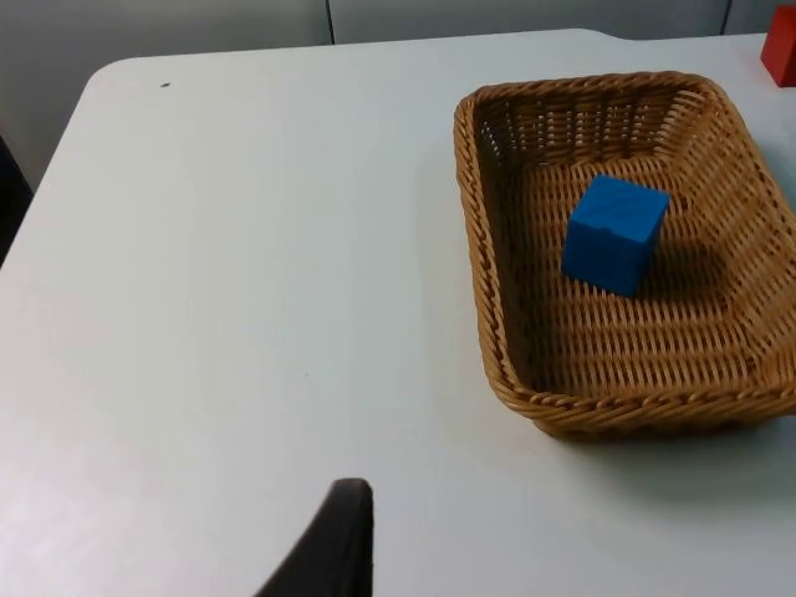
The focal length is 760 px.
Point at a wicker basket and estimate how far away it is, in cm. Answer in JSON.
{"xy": [692, 355], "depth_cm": 48.0}
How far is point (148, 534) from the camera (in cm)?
43.9
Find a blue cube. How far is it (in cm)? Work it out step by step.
Pixel: (617, 218)
Endpoints: (597, 285), (627, 181)
Apparent size = sqrt((627 - 597)**2 + (285 - 181)**2) = 108 px
Real size ~ 7.1 cm
Distance from the camera = focal length * real size / apparent size = 760 * 7.1 / 108 = 50.0 cm
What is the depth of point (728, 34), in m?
0.806
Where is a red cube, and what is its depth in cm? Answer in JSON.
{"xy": [777, 56], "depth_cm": 66.9}
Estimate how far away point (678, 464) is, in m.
0.442
